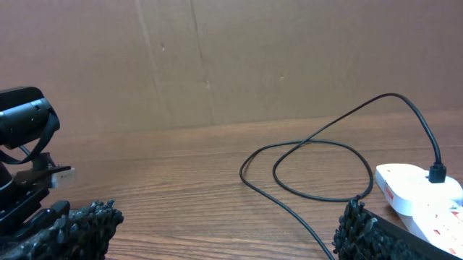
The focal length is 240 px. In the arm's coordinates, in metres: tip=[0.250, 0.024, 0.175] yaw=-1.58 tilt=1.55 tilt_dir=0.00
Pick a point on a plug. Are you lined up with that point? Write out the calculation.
Plug: pixel (438, 170)
Spot straight below the gripper: below the image
Error right in the image ≈ 0.227 m
Error up in the image ≈ 0.155 m
Image right, in the arm's axes = (cos(yaw), sin(yaw)) = (cos(-1.58), sin(-1.58)) = (-0.009, -1.000)
Image up, in the arm's axes = (-sin(yaw), cos(yaw)) = (1.000, -0.009)
Move = error right * image right + error up * image up = 0.227 * (-0.009, -1.000) + 0.155 * (1.000, -0.009) = (0.153, -0.228) m
New position = tip + move = (0.250, 0.024) + (0.153, -0.228) = (0.403, -0.204) m
Length of the move = sqrt(0.153^2 + (-0.228)^2) = 0.275 m
Lined up (within 0.02 m)? 0.275 >= 0.02, so no
